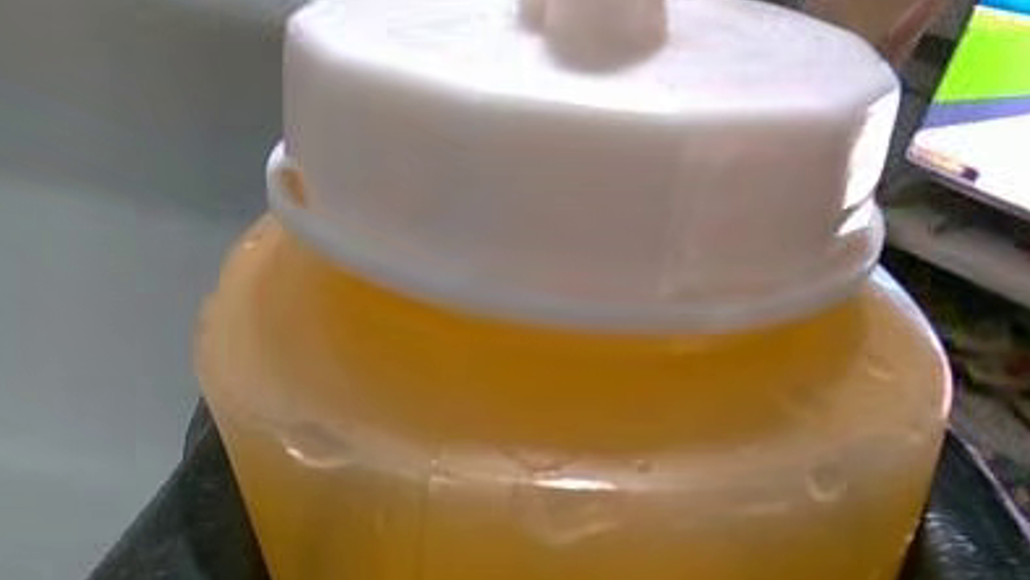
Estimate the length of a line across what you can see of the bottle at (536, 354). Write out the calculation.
True size ≈ 4.5 cm
Opposite edges: (213, 411), (900, 290)
Size in the image = √((900 - 213)² + (411 - 290)²) = 698 px
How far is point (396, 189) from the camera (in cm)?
5.9
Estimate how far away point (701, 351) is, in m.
0.06
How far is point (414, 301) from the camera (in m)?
0.06
